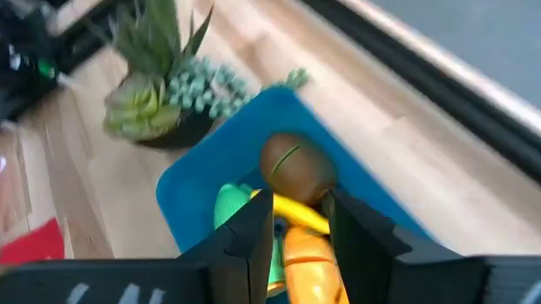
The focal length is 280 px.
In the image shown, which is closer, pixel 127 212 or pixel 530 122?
pixel 530 122

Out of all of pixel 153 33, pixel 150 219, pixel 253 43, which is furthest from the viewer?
pixel 253 43

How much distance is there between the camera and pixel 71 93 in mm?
411

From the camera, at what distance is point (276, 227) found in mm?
203

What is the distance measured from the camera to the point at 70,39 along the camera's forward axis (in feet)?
1.426

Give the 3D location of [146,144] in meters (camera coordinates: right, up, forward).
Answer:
(-0.111, 0.007, 0.257)

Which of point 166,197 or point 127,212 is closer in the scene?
point 166,197

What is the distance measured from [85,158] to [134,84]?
162 mm

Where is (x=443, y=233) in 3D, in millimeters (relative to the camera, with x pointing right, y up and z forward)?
(123, -58, 195)

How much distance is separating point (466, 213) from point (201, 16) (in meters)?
0.369

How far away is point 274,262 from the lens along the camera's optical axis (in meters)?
0.191

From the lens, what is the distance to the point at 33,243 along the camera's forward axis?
323mm

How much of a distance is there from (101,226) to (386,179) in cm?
28.9

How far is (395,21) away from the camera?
26.3 centimetres

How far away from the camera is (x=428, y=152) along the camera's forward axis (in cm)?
21.9

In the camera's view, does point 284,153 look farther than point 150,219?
No

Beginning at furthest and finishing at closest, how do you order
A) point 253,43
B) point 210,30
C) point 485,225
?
1. point 210,30
2. point 253,43
3. point 485,225

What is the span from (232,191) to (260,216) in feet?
0.502

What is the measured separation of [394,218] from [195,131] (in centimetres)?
18.7

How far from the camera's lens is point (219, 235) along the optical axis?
6.8cm

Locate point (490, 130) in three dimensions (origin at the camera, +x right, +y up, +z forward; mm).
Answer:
(159, 16, 198)

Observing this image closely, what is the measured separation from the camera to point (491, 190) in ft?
0.638

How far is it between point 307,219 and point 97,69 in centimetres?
39.2
